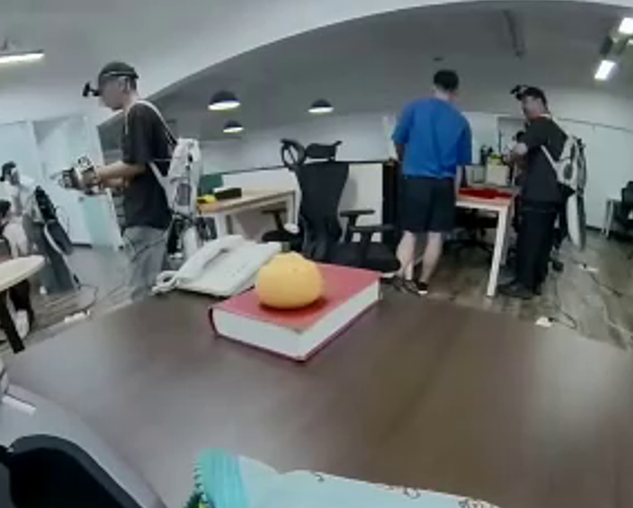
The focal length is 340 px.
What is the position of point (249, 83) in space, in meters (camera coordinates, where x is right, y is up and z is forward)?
(-1.012, 2.916, 5.746)

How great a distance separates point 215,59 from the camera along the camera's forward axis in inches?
137.53

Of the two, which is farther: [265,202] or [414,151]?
[265,202]

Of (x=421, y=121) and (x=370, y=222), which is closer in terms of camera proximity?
(x=421, y=121)

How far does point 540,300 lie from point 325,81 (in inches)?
172.89

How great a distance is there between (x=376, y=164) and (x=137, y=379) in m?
2.693

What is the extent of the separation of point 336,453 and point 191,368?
0.777 ft

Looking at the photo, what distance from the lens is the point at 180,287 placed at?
2.356ft

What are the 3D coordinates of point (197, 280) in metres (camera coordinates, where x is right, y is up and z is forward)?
(-0.253, -0.050, 0.706)

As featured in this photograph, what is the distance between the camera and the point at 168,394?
0.349 metres

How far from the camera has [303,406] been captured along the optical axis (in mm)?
337

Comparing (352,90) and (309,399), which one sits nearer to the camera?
(309,399)

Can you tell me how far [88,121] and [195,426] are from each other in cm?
598.6

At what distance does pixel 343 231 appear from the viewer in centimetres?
259.4

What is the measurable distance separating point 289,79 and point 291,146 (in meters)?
4.118

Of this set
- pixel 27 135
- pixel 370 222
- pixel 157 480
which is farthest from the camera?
pixel 27 135

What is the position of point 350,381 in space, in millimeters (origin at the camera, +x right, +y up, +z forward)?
(44, -148, 386)

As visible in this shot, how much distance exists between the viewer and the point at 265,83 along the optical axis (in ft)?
18.734

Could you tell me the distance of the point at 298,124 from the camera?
18.922ft

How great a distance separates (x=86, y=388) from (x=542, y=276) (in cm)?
383.8

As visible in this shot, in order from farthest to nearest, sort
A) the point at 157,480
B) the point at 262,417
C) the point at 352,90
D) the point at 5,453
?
1. the point at 352,90
2. the point at 262,417
3. the point at 157,480
4. the point at 5,453

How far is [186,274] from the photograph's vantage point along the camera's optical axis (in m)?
0.718

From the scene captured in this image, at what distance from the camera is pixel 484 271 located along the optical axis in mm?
3494
